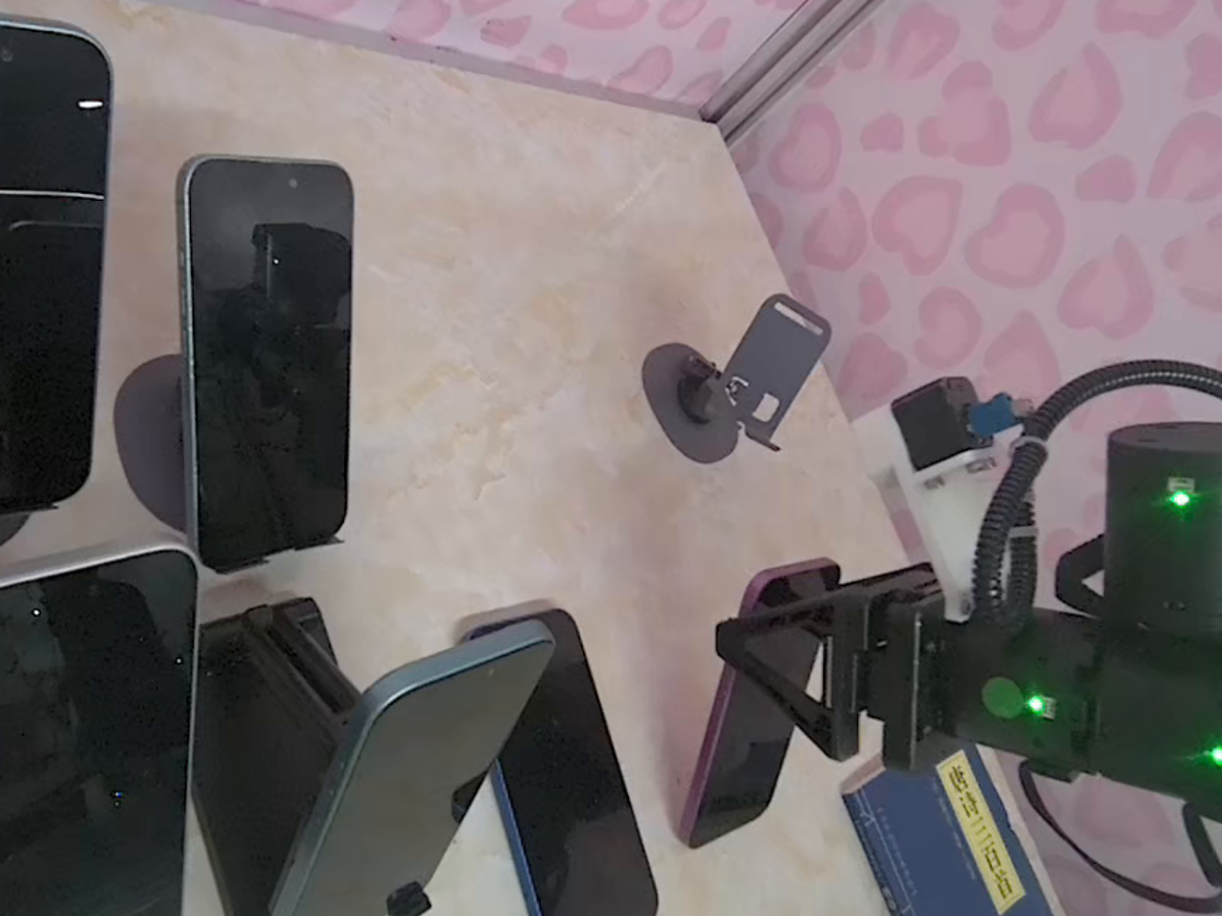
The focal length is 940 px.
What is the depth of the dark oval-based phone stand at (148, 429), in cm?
39.9
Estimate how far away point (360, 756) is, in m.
0.261
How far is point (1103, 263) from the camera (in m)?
0.671
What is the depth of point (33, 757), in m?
0.237
